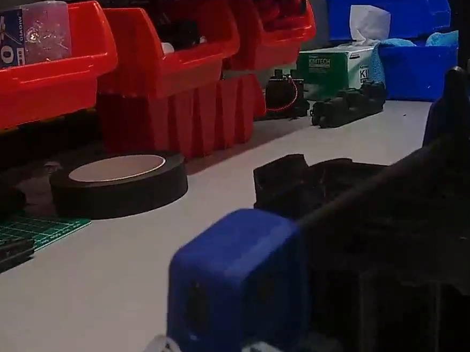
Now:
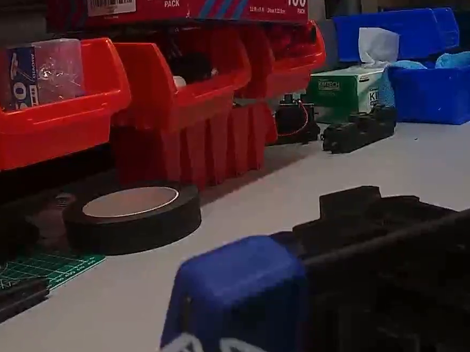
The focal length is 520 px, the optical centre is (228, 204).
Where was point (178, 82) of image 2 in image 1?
[166, 48]
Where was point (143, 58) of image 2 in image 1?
[131, 23]
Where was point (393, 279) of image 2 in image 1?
[367, 218]
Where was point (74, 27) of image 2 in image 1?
out of view
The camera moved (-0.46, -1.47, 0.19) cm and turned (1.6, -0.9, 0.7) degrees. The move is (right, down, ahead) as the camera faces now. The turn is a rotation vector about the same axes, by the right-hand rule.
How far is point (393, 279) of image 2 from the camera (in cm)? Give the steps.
Same point in image 1: (367, 218)
Lens distortion: small
Without the rotation = (367, 218) rotated by (-1.6, 0.9, -0.7) degrees = (376, 231)
Parallax in y = 231 - 279 = -48 px
Pixels from centre = 231 - 204 = 27 px
Depth = (focal length * move down - pixels from centre * move ahead) / parallax = (520 * (-1.47) - 27 * 0.19) / (-48) = (-764.4 - 5.13) / (-48) = -769.53 / (-48) = 16.0 cm
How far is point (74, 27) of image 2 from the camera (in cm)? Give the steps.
Same point in image 1: out of view, so can't triangulate
Depth ~ 44.7 cm
